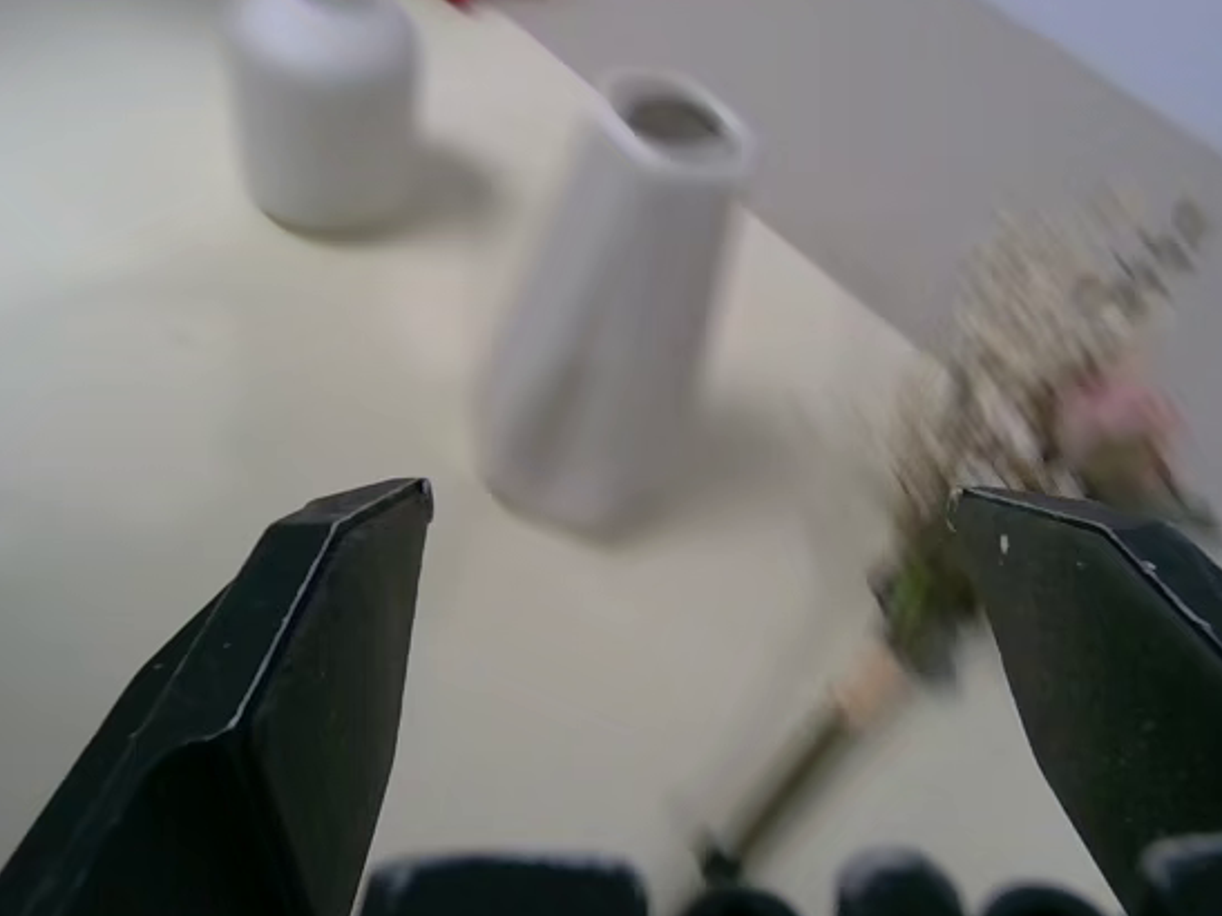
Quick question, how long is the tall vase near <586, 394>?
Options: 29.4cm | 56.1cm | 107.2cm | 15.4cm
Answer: 15.4cm
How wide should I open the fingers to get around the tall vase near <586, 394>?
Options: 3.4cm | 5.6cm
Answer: 5.6cm
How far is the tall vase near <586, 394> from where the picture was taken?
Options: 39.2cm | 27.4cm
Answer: 27.4cm
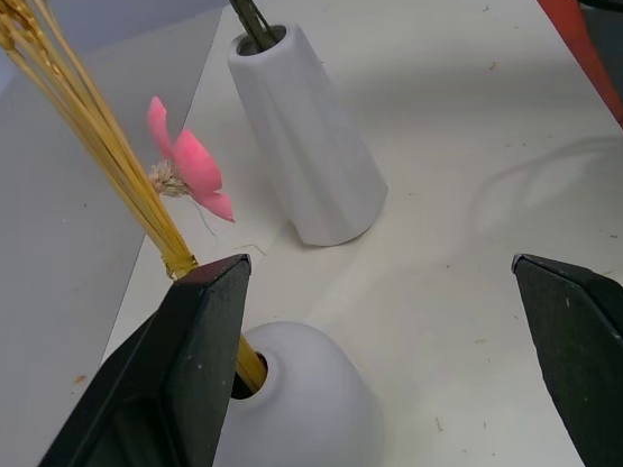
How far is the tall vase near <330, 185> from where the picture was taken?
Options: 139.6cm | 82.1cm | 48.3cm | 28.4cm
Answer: 28.4cm
